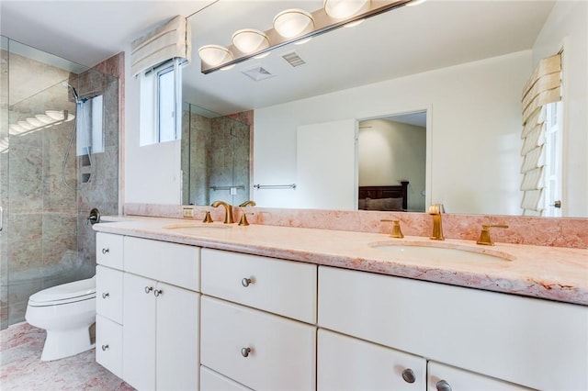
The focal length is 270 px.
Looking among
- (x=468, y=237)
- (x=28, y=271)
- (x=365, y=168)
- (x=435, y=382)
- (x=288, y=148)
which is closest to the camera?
(x=435, y=382)

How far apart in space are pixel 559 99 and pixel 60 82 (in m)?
3.41

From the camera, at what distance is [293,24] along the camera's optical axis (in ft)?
4.57

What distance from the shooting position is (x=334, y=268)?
728 mm

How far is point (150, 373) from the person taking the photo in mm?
1170

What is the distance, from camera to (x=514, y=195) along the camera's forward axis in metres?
0.97

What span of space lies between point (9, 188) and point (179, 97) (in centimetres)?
158

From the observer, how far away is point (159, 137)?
208 cm

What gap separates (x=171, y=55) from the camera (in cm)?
179

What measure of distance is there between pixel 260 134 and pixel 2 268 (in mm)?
2282

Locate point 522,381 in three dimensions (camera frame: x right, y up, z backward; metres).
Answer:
(0.45, -0.37, -0.53)

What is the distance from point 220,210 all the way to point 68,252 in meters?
1.74

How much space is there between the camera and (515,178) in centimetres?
97

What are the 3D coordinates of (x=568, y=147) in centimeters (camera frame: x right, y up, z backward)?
(93, 16, -91)

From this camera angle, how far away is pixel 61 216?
2.43 m

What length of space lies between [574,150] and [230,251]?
121 cm

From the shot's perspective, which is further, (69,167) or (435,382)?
(69,167)

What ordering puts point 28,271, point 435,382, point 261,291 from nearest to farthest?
point 435,382 → point 261,291 → point 28,271

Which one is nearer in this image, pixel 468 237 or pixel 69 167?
pixel 468 237

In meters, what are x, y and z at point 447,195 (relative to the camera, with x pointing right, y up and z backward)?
(0.62, 0.00, -1.08)

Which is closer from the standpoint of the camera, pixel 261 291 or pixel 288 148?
pixel 261 291

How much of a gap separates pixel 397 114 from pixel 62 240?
2902mm

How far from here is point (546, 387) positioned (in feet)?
1.67
